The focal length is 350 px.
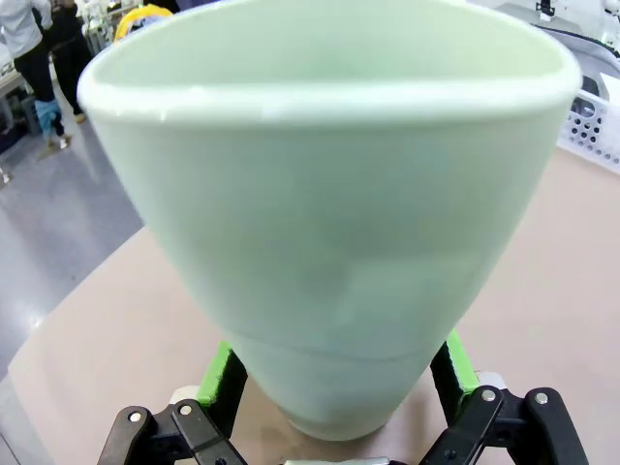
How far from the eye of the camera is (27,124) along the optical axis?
8.327ft

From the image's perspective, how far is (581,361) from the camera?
156 mm

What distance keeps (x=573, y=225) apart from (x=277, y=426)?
0.864 feet

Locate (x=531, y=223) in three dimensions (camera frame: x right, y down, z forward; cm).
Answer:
(17.2, -1.1, 23.6)

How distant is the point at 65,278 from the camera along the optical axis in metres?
1.342

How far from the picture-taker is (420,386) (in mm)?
164

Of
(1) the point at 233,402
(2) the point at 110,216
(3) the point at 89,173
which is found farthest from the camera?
(3) the point at 89,173

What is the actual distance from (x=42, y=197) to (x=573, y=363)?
8.300 ft

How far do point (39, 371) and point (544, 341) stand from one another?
12.68 inches

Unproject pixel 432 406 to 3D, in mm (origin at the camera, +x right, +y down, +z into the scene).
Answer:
(62, 85, 156)

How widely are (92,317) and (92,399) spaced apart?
2.39 inches

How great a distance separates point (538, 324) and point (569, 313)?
0.028 metres

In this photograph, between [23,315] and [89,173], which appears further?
[89,173]

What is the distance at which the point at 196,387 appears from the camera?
106 millimetres

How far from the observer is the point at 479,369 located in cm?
16.5

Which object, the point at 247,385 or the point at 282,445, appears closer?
the point at 282,445

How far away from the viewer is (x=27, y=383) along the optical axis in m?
0.166

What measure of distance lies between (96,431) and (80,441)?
13mm

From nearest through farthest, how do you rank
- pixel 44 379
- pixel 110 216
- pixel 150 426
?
1. pixel 150 426
2. pixel 44 379
3. pixel 110 216

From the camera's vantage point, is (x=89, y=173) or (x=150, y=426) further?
(x=89, y=173)

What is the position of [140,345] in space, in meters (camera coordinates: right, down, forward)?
(-0.102, 0.065, 0.189)

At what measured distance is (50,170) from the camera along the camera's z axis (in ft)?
6.670

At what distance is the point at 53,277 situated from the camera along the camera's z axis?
1.346m
